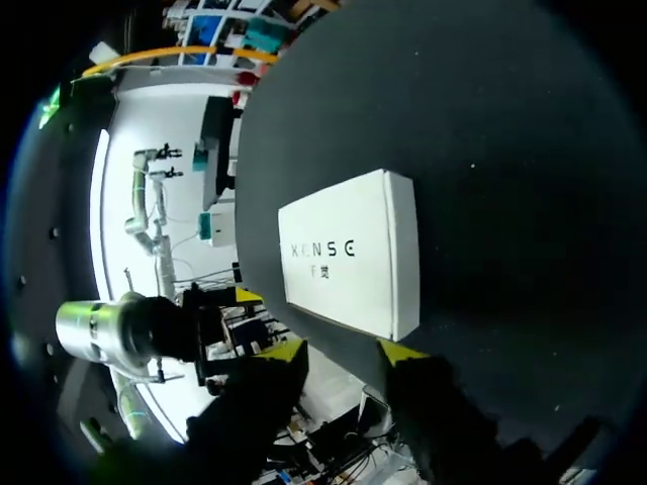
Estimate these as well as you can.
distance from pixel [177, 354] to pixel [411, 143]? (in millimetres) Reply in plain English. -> A string stretched from pixel [177, 354] to pixel [411, 143] would measure 343 millimetres.
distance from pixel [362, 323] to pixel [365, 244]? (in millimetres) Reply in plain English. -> A string stretched from pixel [362, 323] to pixel [365, 244] would measure 78 millimetres.
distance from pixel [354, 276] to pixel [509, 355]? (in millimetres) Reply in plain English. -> A string stretched from pixel [354, 276] to pixel [509, 355] would measure 165 millimetres.
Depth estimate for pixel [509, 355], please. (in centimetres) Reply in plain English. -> Measured from the camera, pixel [509, 355] is 12.2 centimetres away.
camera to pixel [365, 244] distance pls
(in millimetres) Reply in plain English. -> The estimated depth of pixel [365, 244] from the camera is 185 millimetres.
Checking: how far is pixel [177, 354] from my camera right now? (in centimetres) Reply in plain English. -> Pixel [177, 354] appears at a camera distance of 17.8 centimetres.
